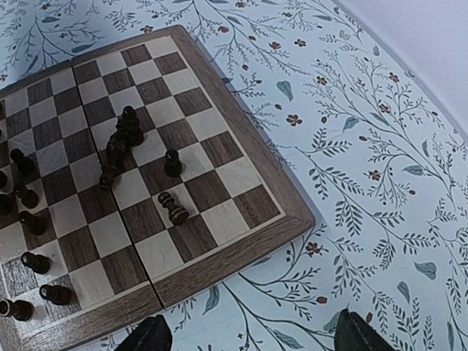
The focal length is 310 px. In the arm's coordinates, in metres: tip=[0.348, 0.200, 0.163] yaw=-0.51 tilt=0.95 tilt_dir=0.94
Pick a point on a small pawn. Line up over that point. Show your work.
Small pawn: at (177, 213)
Where the gripper would land: (219, 328)
Gap right in the picture: about -0.035 m
Gap up in the picture: about 0.086 m
Picture right, in the arm's axes = (cos(yaw), sin(yaw)) = (cos(-0.51), sin(-0.51)) = (0.873, -0.488)
Picture up, in the arm's axes = (-sin(yaw), cos(yaw)) = (0.488, 0.873)
Move = gap right * picture right + gap up * picture up = -0.035 * (0.873, -0.488) + 0.086 * (0.488, 0.873) = (0.011, 0.092) m
New position = tip + move = (0.348, 0.200) + (0.011, 0.092) = (0.359, 0.292) m
Distance to move = sqrt(0.011^2 + 0.092^2) = 0.093 m
Lined up before moving (within 0.02 m)? 0.093 >= 0.02, so no
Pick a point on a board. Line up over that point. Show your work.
Board: at (130, 264)
Where the gripper would land: (219, 328)
Gap right in the picture: about -0.070 m
Gap up in the picture: about 0.046 m
Picture right, in the arm's axes = (cos(yaw), sin(yaw)) = (cos(-0.51), sin(-0.51)) = (0.873, -0.488)
Picture up, in the arm's axes = (-sin(yaw), cos(yaw)) = (0.488, 0.873)
Move = gap right * picture right + gap up * picture up = -0.070 * (0.873, -0.488) + 0.046 * (0.488, 0.873) = (-0.039, 0.074) m
New position = tip + move = (0.348, 0.200) + (-0.039, 0.074) = (0.309, 0.274) m
Distance to move = sqrt((-0.039)^2 + 0.074^2) = 0.084 m
Lined up before moving (within 0.02 m)? 0.084 >= 0.02, so no
